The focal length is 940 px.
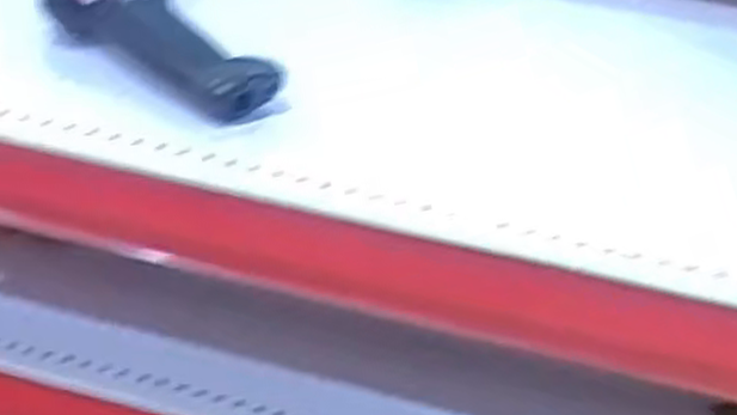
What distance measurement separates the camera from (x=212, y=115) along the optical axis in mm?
497

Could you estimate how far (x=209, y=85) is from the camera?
0.49m

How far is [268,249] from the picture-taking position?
47.1 centimetres

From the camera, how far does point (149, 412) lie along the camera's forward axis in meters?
0.57

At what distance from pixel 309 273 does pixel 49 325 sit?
226 mm

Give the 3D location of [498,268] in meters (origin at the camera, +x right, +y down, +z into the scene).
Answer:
(0.058, 0.028, 0.462)

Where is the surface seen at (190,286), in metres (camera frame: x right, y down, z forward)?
(-0.124, 0.055, 0.649)

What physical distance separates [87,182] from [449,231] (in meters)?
0.18

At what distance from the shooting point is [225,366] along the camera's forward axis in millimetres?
610

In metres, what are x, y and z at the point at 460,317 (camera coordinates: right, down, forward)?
(0.041, 0.052, 0.474)

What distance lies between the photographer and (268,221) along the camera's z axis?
1.526 ft

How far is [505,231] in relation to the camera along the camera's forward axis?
483mm

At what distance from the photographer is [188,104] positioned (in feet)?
1.62

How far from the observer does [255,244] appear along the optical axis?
472 mm
